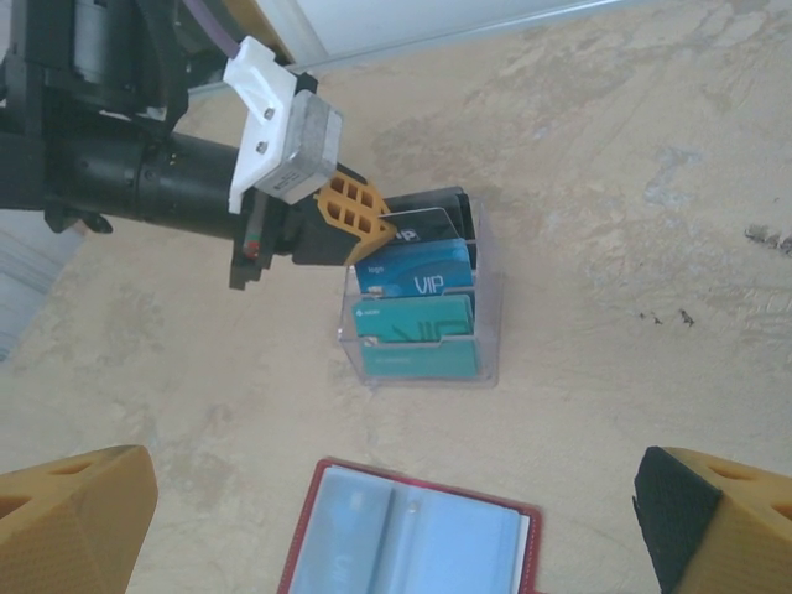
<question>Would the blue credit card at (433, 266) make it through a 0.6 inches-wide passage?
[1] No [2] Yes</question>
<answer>[1]</answer>
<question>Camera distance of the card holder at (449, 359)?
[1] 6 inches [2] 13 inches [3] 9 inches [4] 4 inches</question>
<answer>[2]</answer>
